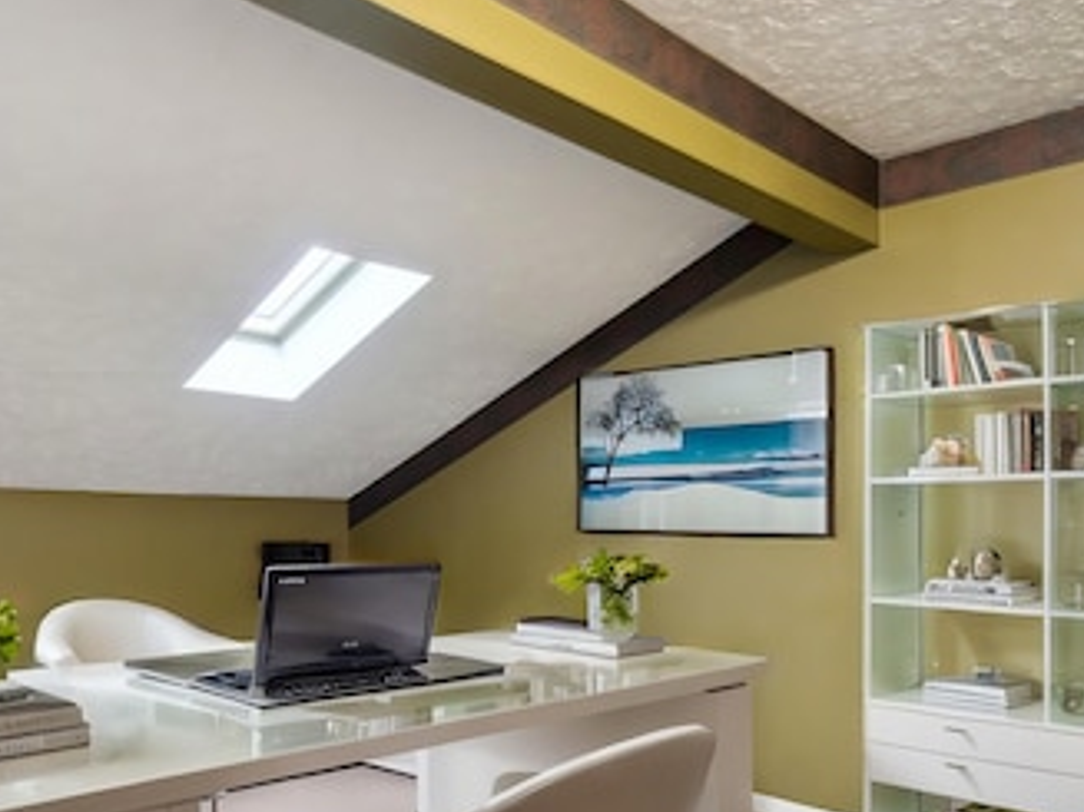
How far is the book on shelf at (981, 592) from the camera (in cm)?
317.0
